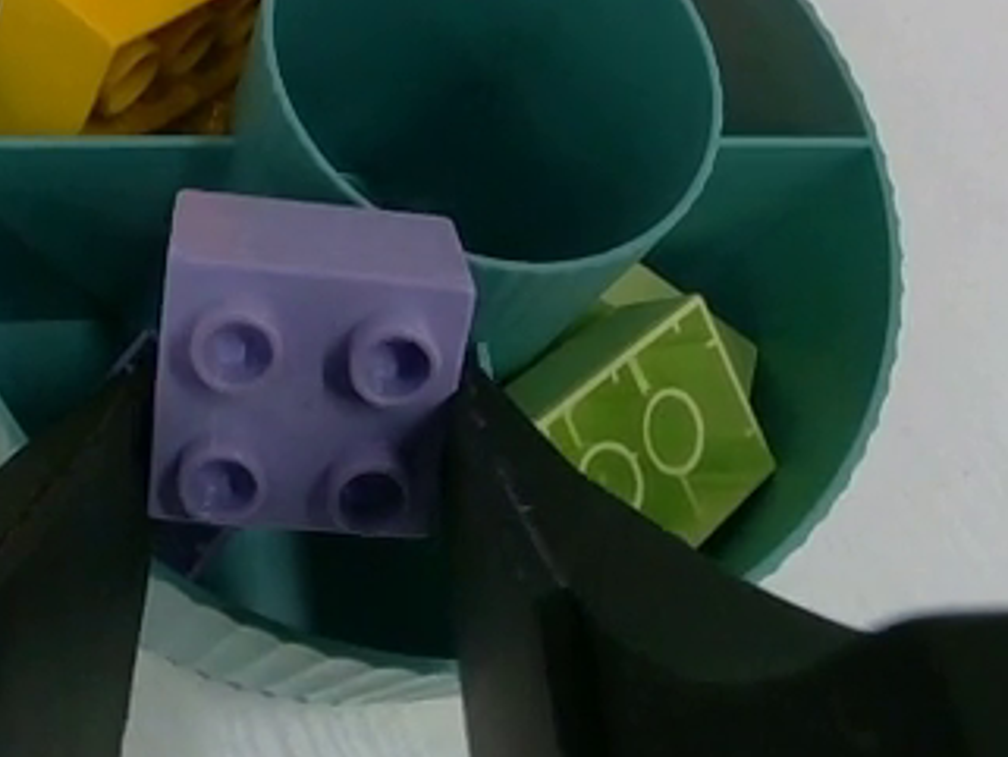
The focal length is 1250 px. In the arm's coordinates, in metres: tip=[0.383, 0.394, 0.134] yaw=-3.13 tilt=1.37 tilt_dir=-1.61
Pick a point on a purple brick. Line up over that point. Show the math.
Purple brick: pixel (312, 315)
Where the gripper would land: (299, 398)
Error right in the picture ≈ -0.003 m
Error up in the picture ≈ 0.000 m
Picture right, in the arm's axes = (cos(yaw), sin(yaw)) = (cos(-3.13), sin(-3.13)) = (-1.000, -0.012)
Picture up, in the arm's axes = (-sin(yaw), cos(yaw)) = (0.012, -1.000)
Move = error right * picture right + error up * picture up = -0.003 * (-1.000, -0.012) + 0.000 * (0.012, -1.000) = (0.003, 0.000) m
Target = tip + move = (0.383, 0.394) + (0.003, 0.000) = (0.386, 0.394) m
Length of the move = sqrt(0.003^2 + 0.000^2) = 0.003 m
Already lined up (within 0.02 m)? 0.003 < 0.02, so yes
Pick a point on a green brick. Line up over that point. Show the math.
Green brick: pixel (639, 394)
Where the gripper would land: (299, 398)
Error right in the picture ≈ 0.055 m
Error up in the picture ≈ 0.012 m
Picture right, in the arm's axes = (cos(yaw), sin(yaw)) = (cos(-3.13), sin(-3.13)) = (-1.000, -0.012)
Picture up, in the arm's axes = (-sin(yaw), cos(yaw)) = (0.012, -1.000)
Move = error right * picture right + error up * picture up = 0.055 * (-1.000, -0.012) + 0.012 * (0.012, -1.000) = (-0.055, -0.013) m
Target = tip + move = (0.383, 0.394) + (-0.055, -0.013) = (0.328, 0.381) m
Length of the move = sqrt((-0.055)^2 + (-0.013)^2) = 0.057 m
Already lined up (within 0.02 m)? 0.057 >= 0.02, so no
